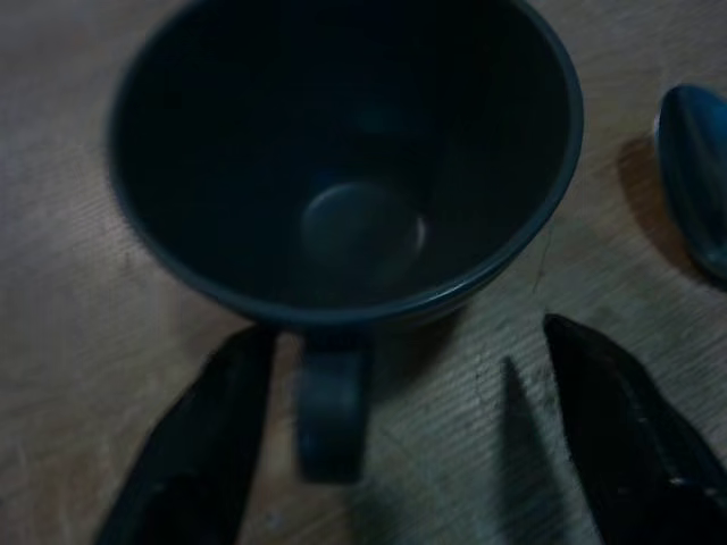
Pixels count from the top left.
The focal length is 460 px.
<question>Estimate the distance from the camera to pixel (310, 318). Give it in cm.</question>
<answer>7.1cm.</answer>
<question>Estimate depth: pixel (81, 435). Give it in cm.</question>
<answer>13.7cm.</answer>
<question>Give the depth of pixel (48, 308) relative to the camera. Give it in cm.</question>
<answer>15.5cm.</answer>
<question>How far away from the viewer does pixel (603, 344) sit? Give it in cm.</question>
<answer>8.9cm.</answer>
<question>How far back from the lens is pixel (316, 514)? Give it in cm.</question>
<answer>12.5cm.</answer>
<question>How far away from the viewer does pixel (178, 40) sit? Give it in cm.</question>
<answer>9.8cm.</answer>
